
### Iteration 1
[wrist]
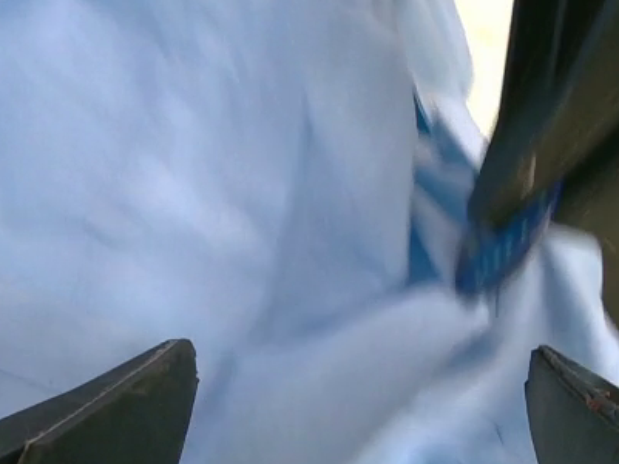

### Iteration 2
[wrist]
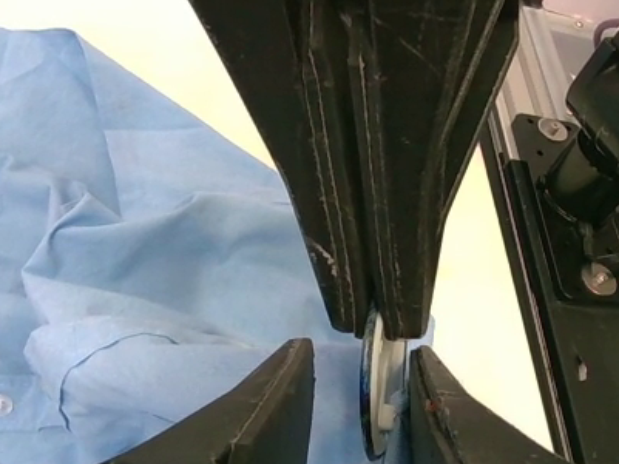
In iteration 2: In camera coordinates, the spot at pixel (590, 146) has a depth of 17.1 inches.
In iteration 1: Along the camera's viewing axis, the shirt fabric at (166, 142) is 9.7 inches out.
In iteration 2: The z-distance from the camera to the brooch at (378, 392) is 5.2 inches.
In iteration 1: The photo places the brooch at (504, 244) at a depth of 5.7 inches.
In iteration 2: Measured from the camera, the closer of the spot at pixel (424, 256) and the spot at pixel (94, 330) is the spot at pixel (424, 256).
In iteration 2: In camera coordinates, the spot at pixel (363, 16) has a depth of 3.9 inches.
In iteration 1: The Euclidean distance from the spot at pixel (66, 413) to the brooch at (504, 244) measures 3.9 inches.
